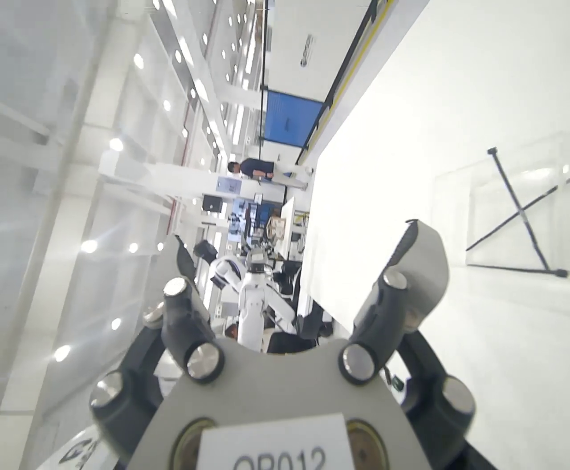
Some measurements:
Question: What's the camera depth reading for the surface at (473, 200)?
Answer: The depth is 0.7 ft.

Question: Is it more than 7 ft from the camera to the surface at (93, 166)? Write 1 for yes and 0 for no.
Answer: 1

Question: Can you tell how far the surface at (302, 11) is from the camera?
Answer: Around 6.0 ft.

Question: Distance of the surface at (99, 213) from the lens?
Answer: I'd estimate 12.3 ft.

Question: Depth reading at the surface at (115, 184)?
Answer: It's about 13.0 ft away.

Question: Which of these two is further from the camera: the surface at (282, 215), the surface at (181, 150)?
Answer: the surface at (181, 150)

